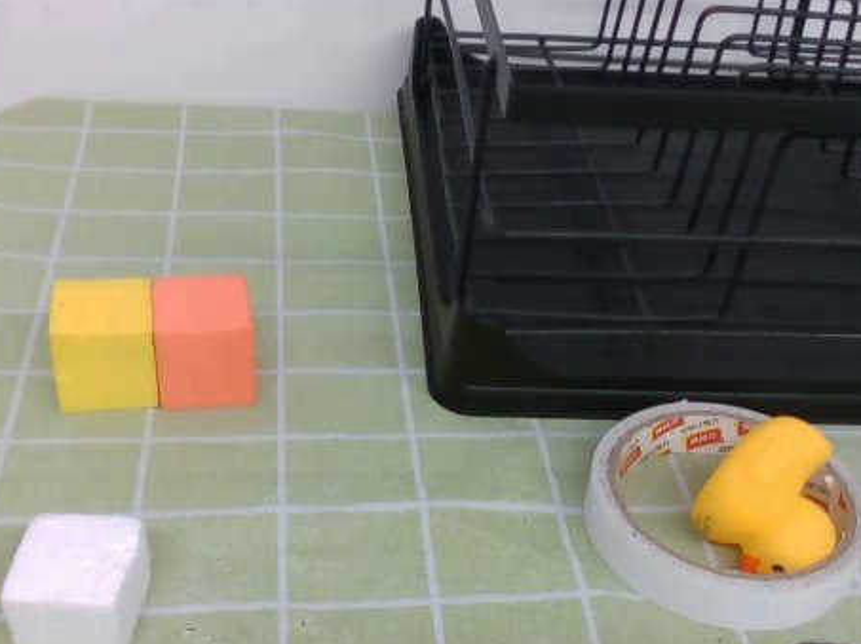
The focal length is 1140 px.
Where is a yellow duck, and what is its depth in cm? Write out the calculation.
Position in the image: (766, 496)
Endpoints: (743, 555), (823, 435)
Size in the image = sqrt((823 - 743)**2 + (555 - 435)**2) = 144 px
Physical size ~ 5.0 cm
Distance = focal length * physical size / size in the image = 1140 * 5.0 / 144 = 39.6 cm
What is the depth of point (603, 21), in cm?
67.2
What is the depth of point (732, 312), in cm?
50.3
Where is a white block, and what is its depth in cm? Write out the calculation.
Position in the image: (78, 582)
Endpoints: (5, 578), (147, 591)
Size in the image = sqrt((147 - 5)**2 + (591 - 578)**2) = 143 px
Physical size ~ 4.4 cm
Distance = focal length * physical size / size in the image = 1140 * 4.4 / 143 = 35.1 cm
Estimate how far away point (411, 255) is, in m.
0.57
